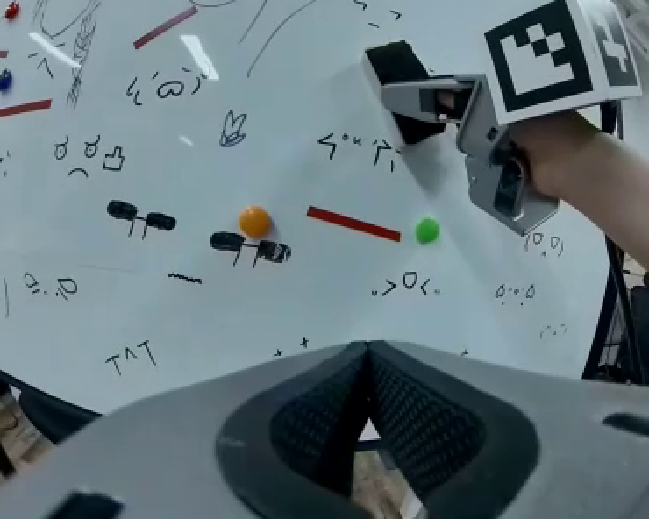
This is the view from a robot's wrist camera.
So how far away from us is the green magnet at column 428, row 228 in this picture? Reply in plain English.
Estimated at 27.7 centimeters.
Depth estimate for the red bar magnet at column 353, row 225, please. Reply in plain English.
Depth: 27.6 centimeters.
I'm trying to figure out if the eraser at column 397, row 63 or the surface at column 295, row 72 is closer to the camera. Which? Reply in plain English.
Should be the eraser at column 397, row 63.
